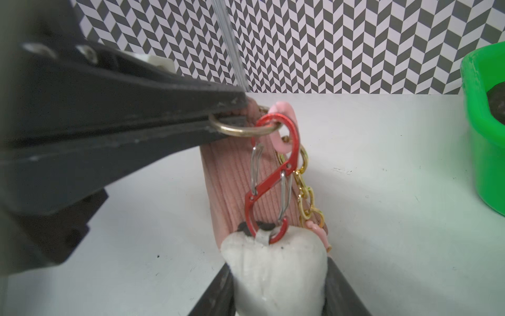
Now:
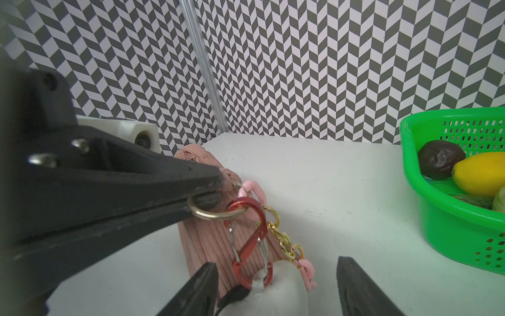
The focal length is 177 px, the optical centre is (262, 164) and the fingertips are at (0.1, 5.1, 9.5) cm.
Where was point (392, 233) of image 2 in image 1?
[437, 191]
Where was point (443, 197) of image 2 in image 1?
out of view
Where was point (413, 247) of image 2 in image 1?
[462, 206]
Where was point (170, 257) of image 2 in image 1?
[199, 209]
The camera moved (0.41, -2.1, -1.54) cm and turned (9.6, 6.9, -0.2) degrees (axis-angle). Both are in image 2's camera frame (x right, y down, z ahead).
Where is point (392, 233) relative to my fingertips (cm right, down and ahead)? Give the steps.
In image 1: (437, 191)
Lens distortion: small, but non-square pixels can throw off triangulation
Depth ≈ 24.2 cm
Right of the camera ≈ 17.7 cm
Down from the camera ≈ 8.8 cm
Offset = (right, down, depth) - fingertips = (17.7, 8.8, 24.2) - (0.1, 5.1, 9.5) = (17.6, 3.7, 14.7) cm
If I closed now, would that point be between the fingertips? no
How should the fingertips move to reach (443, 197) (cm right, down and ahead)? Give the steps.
In image 1: out of view, so can't triangulate
Depth ≈ 15.9 cm
Right of the camera ≈ 16.2 cm
Down from the camera ≈ 2.8 cm
Offset = (right, down, depth) - fingertips = (16.2, 2.8, 15.9) - (0.1, 5.1, 9.5) = (16.1, -2.3, 6.4) cm
If I closed now, would that point be between the fingertips? no
